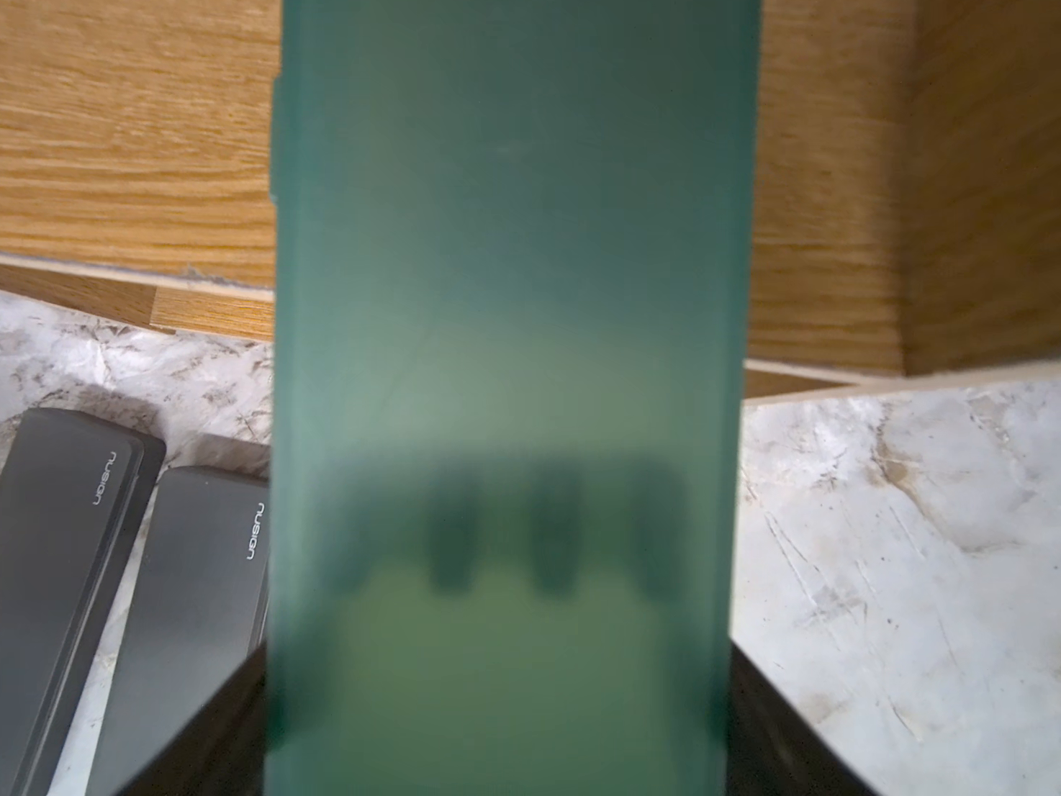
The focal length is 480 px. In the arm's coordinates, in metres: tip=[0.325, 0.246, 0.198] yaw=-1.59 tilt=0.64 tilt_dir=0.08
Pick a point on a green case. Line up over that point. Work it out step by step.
Green case: at (516, 101)
Going straight down, the gripper lands at: (505, 619)
Error right in the picture ≈ 0.004 m
Error up in the picture ≈ 0.079 m
Picture right, in the arm's axes = (cos(yaw), sin(yaw)) = (cos(-1.59), sin(-1.59)) = (-0.019, -1.000)
Picture up, in the arm's axes = (-sin(yaw), cos(yaw)) = (1.000, -0.019)
Move = error right × picture right + error up × picture up = 0.004 × (-0.019, -1.000) + 0.079 × (1.000, -0.019) = (0.079, -0.006) m
New position = tip + move = (0.325, 0.246) + (0.079, -0.006) = (0.404, 0.240) m
Length of the move = √(0.079² + (-0.006)²) = 0.079 m
Lined up already (within 0.02 m)? 0.079 ≥ 0.02, so no
